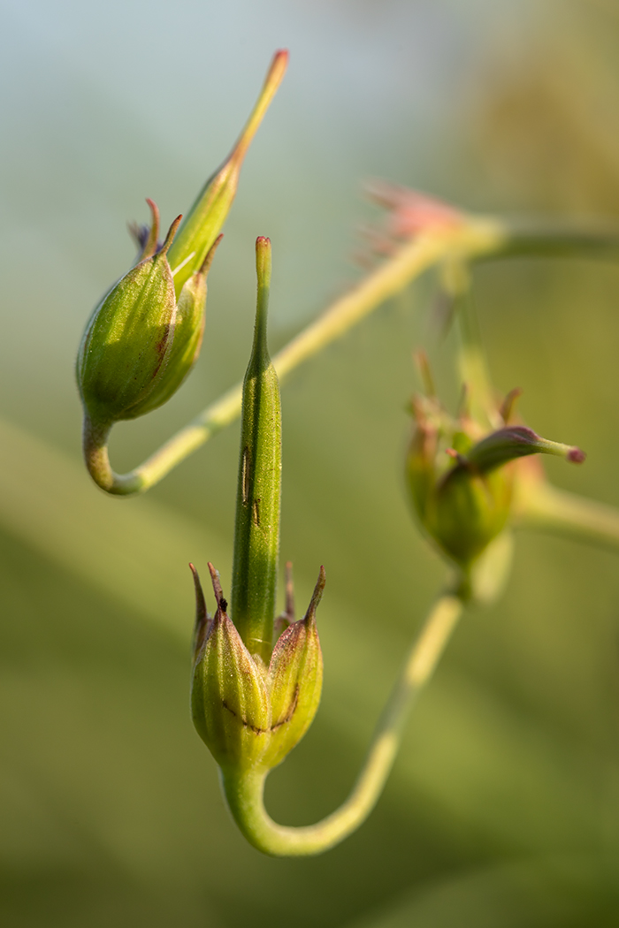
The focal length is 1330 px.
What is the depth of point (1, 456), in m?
0.113
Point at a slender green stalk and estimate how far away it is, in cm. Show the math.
Location: (258, 485)
Endpoints: (255, 652), (265, 240)
Size in pixels = √((265 − 255)² + (652 − 240)²) = 412 px
Actual size ≈ 1.8 cm
Distance = focal length × actual size / size in pixels = 1330 × 1.8 / 412 = 5.8 cm
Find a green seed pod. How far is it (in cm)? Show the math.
Location: (142, 336)
Endpoints: (101, 427), (179, 217)
Size in pixels = √((179 − 101)² + (427 − 217)²) = 224 px
Actual size ≈ 1.1 cm
Distance = focal length × actual size / size in pixels = 1330 × 1.1 / 224 = 6.5 cm
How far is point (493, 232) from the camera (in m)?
0.099
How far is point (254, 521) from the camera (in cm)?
6.0
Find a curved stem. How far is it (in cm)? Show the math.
Location: (312, 345)
Endpoints: (109, 492), (492, 222)
Size in pixels = √((492 − 109)² + (492 − 222)²) = 469 px
Actual size ≈ 3.0 cm
Distance = focal length × actual size / size in pixels = 1330 × 3.0 / 469 = 8.5 cm
